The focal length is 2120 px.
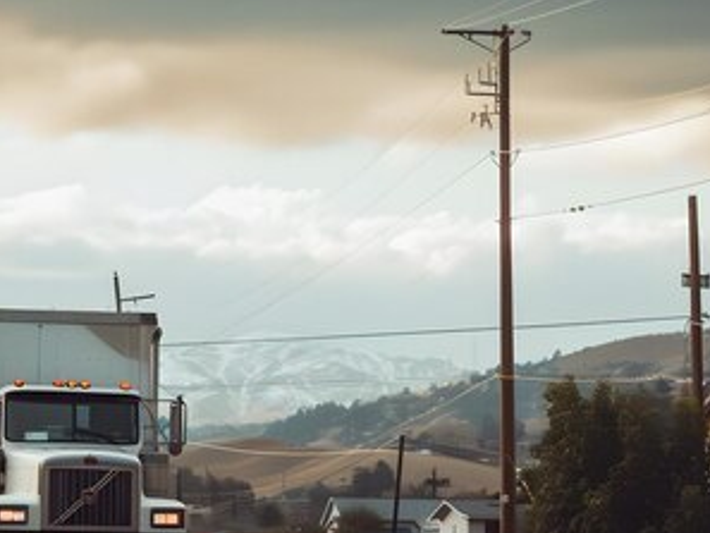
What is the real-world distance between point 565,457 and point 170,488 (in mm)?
8778

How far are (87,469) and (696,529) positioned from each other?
1096 centimetres

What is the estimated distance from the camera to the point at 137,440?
31357 mm

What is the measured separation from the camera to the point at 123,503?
98.2 feet

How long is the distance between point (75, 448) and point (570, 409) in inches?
398

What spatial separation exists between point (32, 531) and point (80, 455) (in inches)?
50.1

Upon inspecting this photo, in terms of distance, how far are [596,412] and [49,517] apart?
37.9ft

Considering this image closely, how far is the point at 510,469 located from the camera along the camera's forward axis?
45.4 m

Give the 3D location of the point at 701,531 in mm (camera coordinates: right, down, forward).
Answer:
(5713, 4386, 35407)

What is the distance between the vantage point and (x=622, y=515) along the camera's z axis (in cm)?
3643

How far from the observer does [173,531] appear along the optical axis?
3018 centimetres

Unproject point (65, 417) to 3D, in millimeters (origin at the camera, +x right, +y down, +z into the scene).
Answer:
(-4283, 2230, 31250)

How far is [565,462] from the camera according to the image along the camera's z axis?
37.2 m

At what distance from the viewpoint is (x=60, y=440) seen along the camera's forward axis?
102ft

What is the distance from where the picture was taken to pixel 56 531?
29541mm

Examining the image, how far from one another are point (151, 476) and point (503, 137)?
20.5 meters

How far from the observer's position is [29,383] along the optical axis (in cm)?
3194

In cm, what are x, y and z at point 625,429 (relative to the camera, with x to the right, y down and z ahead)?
(461, 278, 3661)
